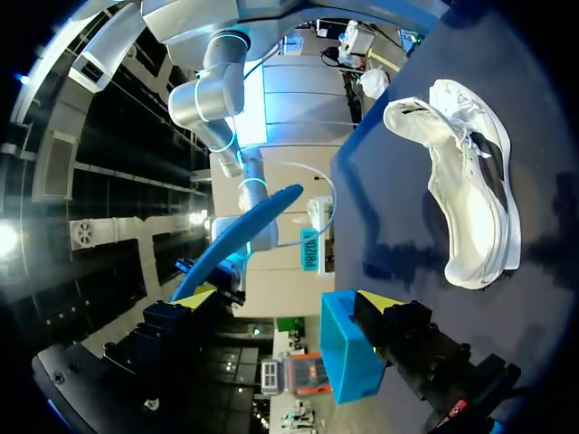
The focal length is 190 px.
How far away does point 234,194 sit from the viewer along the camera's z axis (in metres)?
2.22

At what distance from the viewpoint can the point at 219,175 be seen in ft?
7.04

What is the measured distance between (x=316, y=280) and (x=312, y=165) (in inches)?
60.51

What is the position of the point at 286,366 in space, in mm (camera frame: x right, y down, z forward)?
(-26, 2413, 2510)

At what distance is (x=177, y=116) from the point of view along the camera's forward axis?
0.34 metres

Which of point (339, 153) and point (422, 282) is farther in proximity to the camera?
point (339, 153)

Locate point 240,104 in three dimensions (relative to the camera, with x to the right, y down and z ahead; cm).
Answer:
(-11.1, -27.2, 37.6)

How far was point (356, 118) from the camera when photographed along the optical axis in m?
2.10

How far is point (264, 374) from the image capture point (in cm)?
239.7

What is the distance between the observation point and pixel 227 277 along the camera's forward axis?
325mm

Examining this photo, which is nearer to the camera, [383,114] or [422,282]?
[422,282]

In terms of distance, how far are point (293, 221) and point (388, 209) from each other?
1888 millimetres

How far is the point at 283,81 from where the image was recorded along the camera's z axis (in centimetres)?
204.1

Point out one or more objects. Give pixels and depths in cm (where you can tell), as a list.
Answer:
- dark table [380,200]: 51.3 cm
- teal box [348,357]: 38.7 cm
- white shoe [470,181]
- blue insole [242,237]

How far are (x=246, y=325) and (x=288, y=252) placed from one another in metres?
5.35

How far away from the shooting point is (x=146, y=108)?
3259 mm

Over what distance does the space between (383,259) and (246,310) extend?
102.69 inches

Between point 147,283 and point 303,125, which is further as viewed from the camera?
point 147,283
